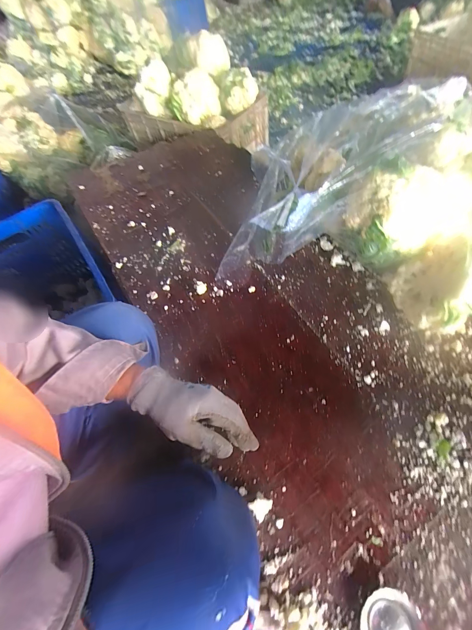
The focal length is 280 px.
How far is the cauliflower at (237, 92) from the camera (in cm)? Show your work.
Edges: (232, 67), (242, 112)
True size ≈ 16.8 cm
Size in the image = √((242 - 232)² + (112 - 67)²) = 46 px
Depth = focal length · true size / size in the image = 280 · 16.8 / 46 = 102.3 cm
